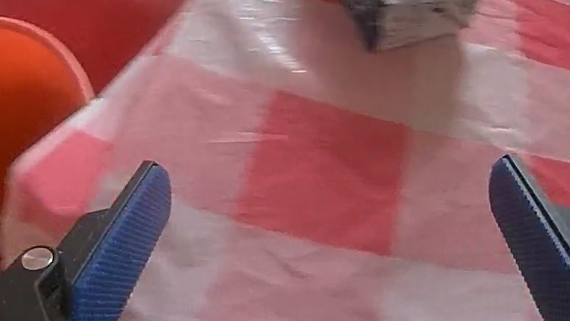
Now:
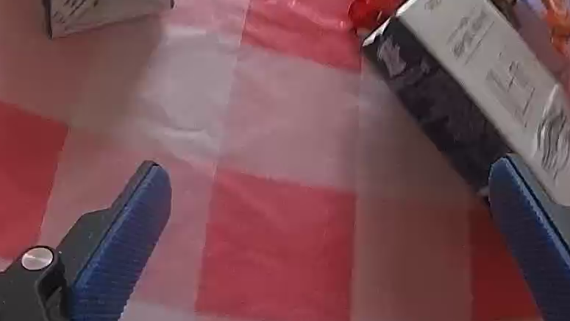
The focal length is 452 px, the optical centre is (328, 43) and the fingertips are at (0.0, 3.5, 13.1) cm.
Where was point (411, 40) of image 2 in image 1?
out of view
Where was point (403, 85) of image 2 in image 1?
out of view
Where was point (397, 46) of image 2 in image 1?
out of view
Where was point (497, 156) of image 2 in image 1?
out of view
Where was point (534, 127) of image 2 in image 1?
out of view
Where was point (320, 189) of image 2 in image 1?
out of view
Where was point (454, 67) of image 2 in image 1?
out of view
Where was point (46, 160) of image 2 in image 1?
[392, 157]
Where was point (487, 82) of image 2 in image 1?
out of view
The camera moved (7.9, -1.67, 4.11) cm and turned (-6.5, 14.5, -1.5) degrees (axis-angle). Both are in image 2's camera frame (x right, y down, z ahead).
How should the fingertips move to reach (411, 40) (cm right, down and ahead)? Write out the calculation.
Same point in image 1: out of view, so can't triangulate
Depth ≈ 16.8 cm
Right of the camera = (x − centre x) × depth ÷ focal length = (411 − 328) × 16.8 ÷ 452 = 3.1 cm
Down from the camera = (y − centre y) × depth ÷ focal length = (40 − 43) × 16.8 ÷ 452 = -0.1 cm
From the fingertips = (right, down, depth) − fingertips = (3.1, -0.1, 16.8) − (0.0, 3.5, 13.1) = (3.1, -3.6, 3.7) cm
Between the fingers? no
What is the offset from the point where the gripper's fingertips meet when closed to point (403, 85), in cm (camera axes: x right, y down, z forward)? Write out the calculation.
Same point in image 1: out of view, so can't triangulate
Depth ≈ 18.6 cm
Right of the camera = (x − centre x) × depth ÷ focal length = (403 − 328) × 18.6 ÷ 452 = 3.1 cm
Down from the camera = (y − centre y) × depth ÷ focal length = (85 − 43) × 18.6 ÷ 452 = 1.7 cm
From the fingertips = (right, down, depth) − fingertips = (3.1, 1.7, 18.6) − (0.0, 3.5, 13.1) = (3.1, -1.8, 5.5) cm
Between the fingers? no
